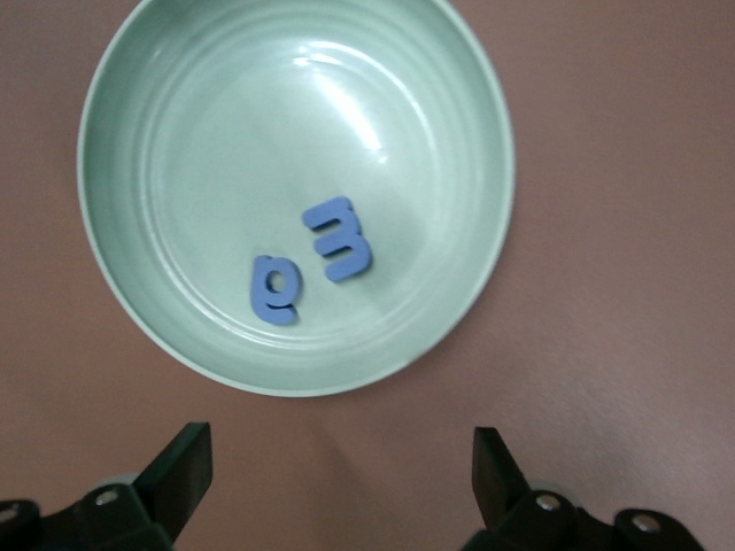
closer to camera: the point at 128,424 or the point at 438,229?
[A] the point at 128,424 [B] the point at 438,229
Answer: B
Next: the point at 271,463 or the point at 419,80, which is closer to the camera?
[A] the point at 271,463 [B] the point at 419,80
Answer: B
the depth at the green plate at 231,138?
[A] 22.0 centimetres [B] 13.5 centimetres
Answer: A
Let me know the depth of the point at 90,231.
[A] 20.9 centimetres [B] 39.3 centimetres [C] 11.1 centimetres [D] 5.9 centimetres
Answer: A
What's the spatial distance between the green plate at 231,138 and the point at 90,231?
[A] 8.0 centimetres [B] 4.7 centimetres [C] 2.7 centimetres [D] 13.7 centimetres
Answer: A
